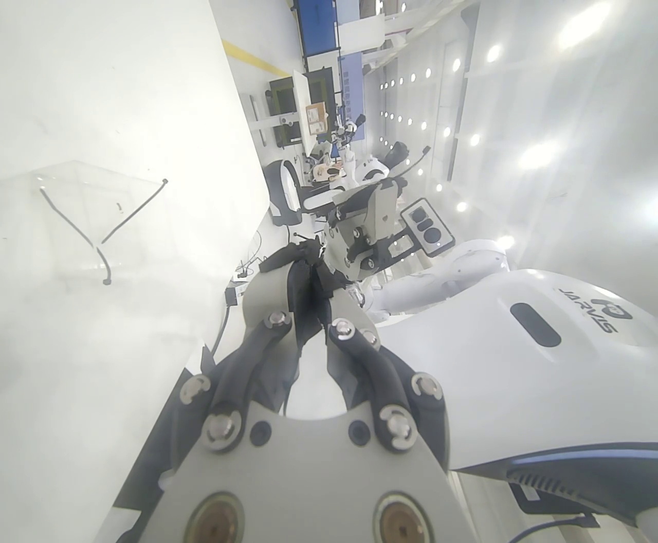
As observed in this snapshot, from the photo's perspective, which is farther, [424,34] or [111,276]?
[424,34]

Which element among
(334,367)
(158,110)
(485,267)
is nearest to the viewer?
(334,367)

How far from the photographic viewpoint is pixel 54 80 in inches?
8.35

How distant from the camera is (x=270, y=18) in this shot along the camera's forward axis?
9.906ft

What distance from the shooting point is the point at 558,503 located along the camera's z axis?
358mm

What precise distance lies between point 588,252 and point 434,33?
5.148 metres

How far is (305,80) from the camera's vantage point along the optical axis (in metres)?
1.998

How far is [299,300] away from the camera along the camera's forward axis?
117 millimetres

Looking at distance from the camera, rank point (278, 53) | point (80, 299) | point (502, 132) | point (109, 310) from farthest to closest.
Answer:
point (502, 132) > point (278, 53) > point (109, 310) > point (80, 299)

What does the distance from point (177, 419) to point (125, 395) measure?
264 mm

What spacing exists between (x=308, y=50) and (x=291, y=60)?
2.263 feet

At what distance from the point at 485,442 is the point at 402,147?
2.480 metres

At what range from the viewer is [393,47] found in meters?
5.320

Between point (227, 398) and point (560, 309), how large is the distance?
39.8 cm

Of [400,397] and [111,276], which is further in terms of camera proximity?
[111,276]

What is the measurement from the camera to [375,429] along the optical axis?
0.061 metres

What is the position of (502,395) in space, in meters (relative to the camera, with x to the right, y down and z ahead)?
(0.224, 0.151, 0.276)

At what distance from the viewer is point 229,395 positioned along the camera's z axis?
67 mm

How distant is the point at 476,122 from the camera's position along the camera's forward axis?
14.300ft

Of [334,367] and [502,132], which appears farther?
[502,132]

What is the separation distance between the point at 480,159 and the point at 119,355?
5.773 meters

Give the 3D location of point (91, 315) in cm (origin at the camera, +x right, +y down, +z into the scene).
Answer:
(-22.0, 4.5, 22.5)

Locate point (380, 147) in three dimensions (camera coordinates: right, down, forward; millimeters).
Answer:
(1638, -3138, 5894)
